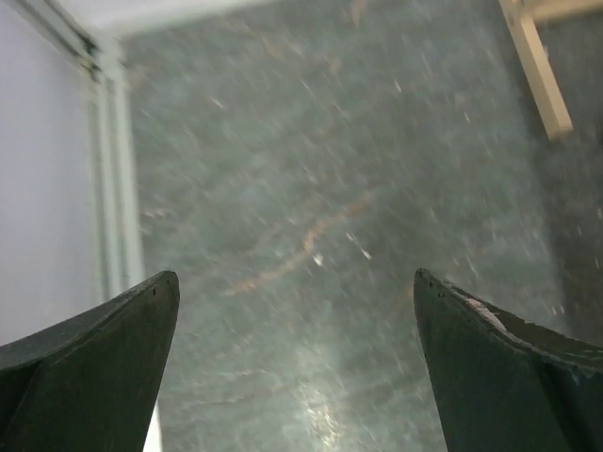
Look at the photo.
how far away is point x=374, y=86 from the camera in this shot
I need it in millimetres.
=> That's 443 millimetres.
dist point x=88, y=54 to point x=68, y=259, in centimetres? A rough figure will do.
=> Estimated: 27 centimetres.
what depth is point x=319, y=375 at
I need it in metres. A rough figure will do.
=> Looks like 0.38 metres.
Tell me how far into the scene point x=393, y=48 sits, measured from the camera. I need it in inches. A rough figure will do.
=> It's 18 inches away.
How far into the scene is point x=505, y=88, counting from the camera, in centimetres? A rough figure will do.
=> Point x=505, y=88 sits about 43 centimetres away.
